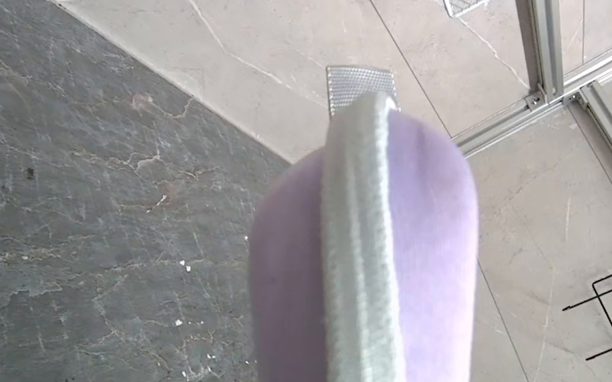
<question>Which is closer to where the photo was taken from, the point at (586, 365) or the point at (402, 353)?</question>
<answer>The point at (402, 353).</answer>
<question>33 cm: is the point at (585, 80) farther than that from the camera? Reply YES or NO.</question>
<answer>YES.</answer>
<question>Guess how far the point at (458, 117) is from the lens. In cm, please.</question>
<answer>78.4 cm.</answer>
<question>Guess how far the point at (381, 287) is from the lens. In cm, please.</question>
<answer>5.9 cm.</answer>
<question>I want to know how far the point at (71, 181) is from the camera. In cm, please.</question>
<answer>35.2 cm.</answer>
